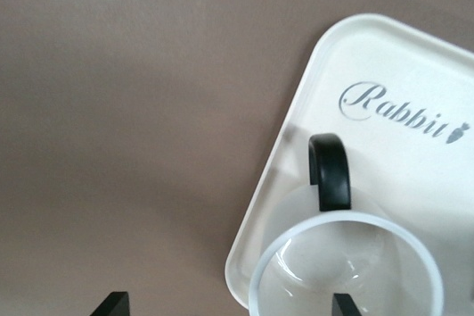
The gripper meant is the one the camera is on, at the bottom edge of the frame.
[request] I wonder which is closer to the gripper fingertips, the tray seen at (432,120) or the cup.
[reply] The cup — that one's closer.
